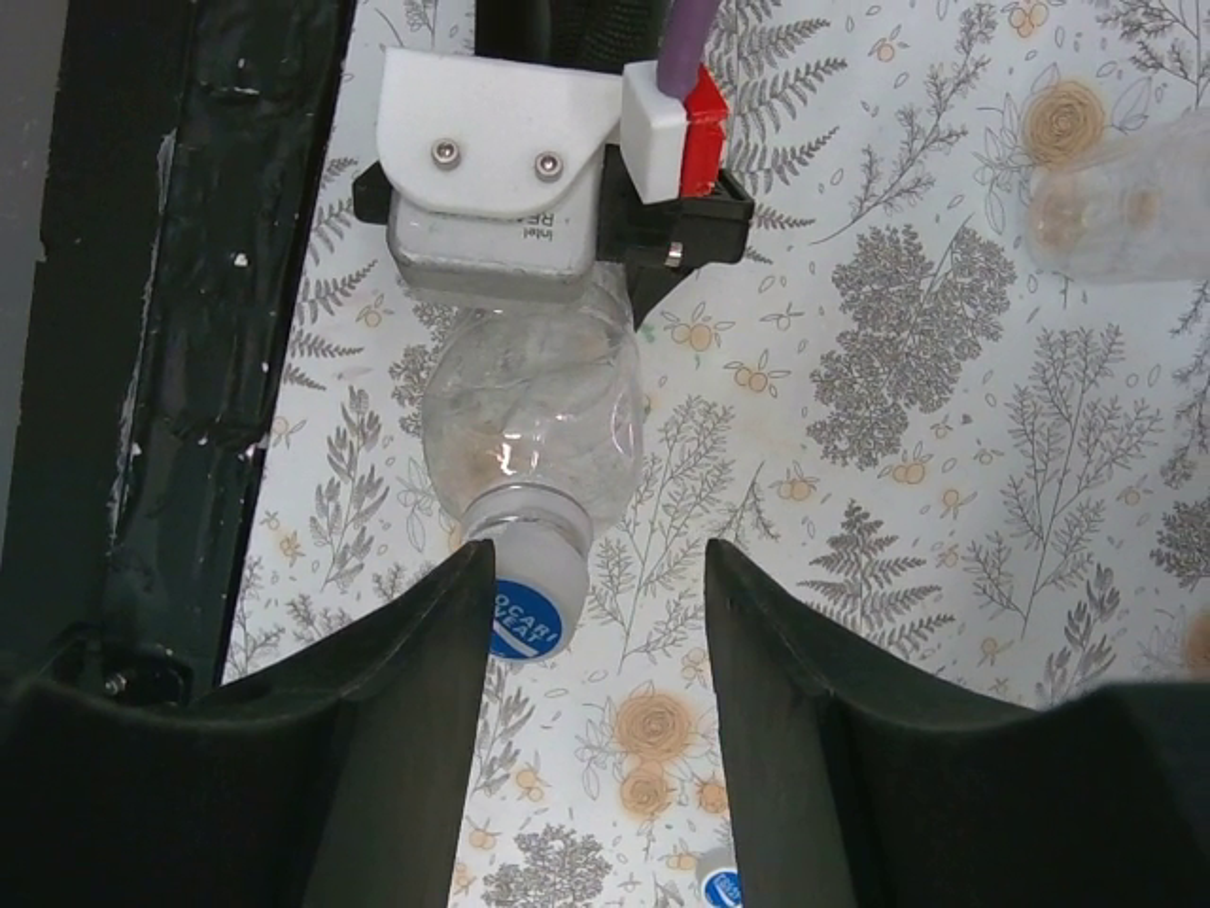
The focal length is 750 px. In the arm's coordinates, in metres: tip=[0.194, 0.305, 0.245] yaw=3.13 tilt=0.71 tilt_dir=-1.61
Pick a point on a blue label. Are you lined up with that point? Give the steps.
Blue label: pixel (526, 628)
Spot straight below the gripper: (597, 521)
Error right in the picture ~ -0.016 m
Error up in the picture ~ -0.019 m
Picture right, in the arm's axes = (cos(yaw), sin(yaw)) = (cos(3.13), sin(3.13)) = (-1.000, 0.012)
Picture up, in the arm's axes = (-sin(yaw), cos(yaw)) = (-0.012, -1.000)
Move = error right * picture right + error up * picture up = -0.016 * (-1.000, 0.012) + (-0.019) * (-0.012, -1.000) = (0.016, 0.019) m
New position = tip + move = (0.194, 0.305) + (0.016, 0.019) = (0.210, 0.324) m
Length of the move = sqrt(0.016**2 + 0.019**2) = 0.025 m
Lined up (within 0.02 m)? 0.025 >= 0.02, so no
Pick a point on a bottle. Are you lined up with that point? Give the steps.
Bottle: pixel (532, 407)
Spot straight below the gripper: (597, 521)
Error right in the picture ~ -0.016 m
Error up in the picture ~ 0.027 m
Picture right, in the arm's axes = (cos(yaw), sin(yaw)) = (cos(3.13), sin(3.13)) = (-1.000, 0.012)
Picture up, in the arm's axes = (-sin(yaw), cos(yaw)) = (-0.012, -1.000)
Move = error right * picture right + error up * picture up = -0.016 * (-1.000, 0.012) + 0.027 * (-0.012, -1.000) = (0.016, -0.027) m
New position = tip + move = (0.194, 0.305) + (0.016, -0.027) = (0.210, 0.278) m
Length of the move = sqrt(0.016**2 + (-0.027)**2) = 0.031 m
Lined up (within 0.02 m)? 0.031 >= 0.02, so no
